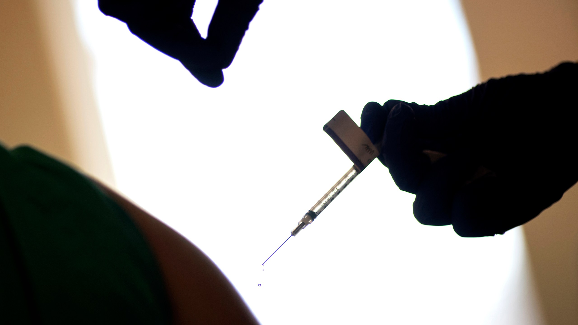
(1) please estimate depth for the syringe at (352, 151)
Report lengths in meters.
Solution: approximately 0.212 meters
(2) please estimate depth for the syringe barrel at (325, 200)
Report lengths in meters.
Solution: approximately 0.234 meters
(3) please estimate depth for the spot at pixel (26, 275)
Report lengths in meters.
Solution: approximately 0.092 meters
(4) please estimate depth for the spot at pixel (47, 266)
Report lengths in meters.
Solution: approximately 0.094 meters
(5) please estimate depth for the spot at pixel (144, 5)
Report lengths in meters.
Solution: approximately 0.201 meters
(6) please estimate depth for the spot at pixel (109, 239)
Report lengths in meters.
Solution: approximately 0.105 meters
